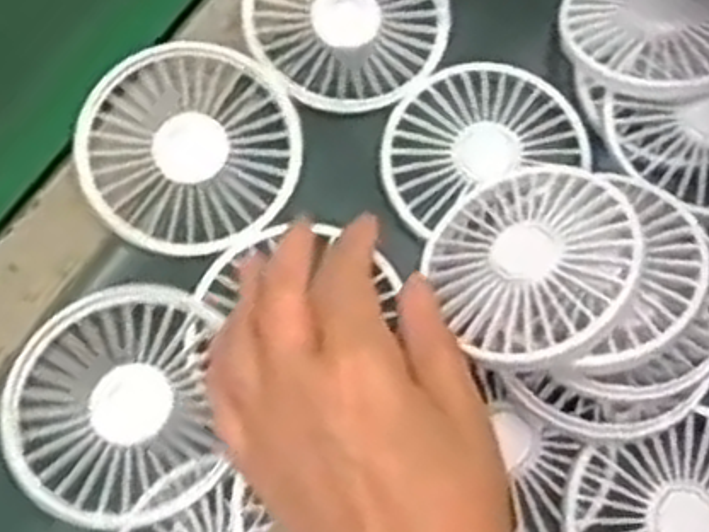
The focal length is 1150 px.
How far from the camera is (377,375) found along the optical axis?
0.38m

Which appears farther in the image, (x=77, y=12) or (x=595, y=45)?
(x=77, y=12)

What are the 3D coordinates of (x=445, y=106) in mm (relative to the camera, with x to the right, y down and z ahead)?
(40, -69, 495)

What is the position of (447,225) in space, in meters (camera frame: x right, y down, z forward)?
(0.038, -0.016, 0.465)

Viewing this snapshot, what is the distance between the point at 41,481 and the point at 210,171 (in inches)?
5.34

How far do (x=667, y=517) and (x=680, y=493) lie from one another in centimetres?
1.0

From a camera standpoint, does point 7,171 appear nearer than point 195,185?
No

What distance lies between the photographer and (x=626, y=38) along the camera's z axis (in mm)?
481

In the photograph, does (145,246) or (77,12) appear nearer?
(145,246)

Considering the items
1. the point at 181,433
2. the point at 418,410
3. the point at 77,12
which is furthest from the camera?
the point at 77,12

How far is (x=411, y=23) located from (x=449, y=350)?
0.17 meters

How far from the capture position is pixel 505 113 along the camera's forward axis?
500 mm

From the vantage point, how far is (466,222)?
46.3 centimetres

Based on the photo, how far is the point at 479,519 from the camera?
1.212 feet

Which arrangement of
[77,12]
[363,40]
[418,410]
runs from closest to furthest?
[418,410] < [363,40] < [77,12]

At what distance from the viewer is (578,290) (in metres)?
0.42

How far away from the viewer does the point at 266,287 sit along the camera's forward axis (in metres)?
0.45

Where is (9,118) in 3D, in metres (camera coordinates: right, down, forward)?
(-0.215, -0.094, 0.744)

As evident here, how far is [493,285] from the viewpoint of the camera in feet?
1.45

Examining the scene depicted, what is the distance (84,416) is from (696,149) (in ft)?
0.88

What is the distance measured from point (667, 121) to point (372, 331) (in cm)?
17.1

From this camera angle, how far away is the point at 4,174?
2.439 feet

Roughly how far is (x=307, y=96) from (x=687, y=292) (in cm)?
17.9
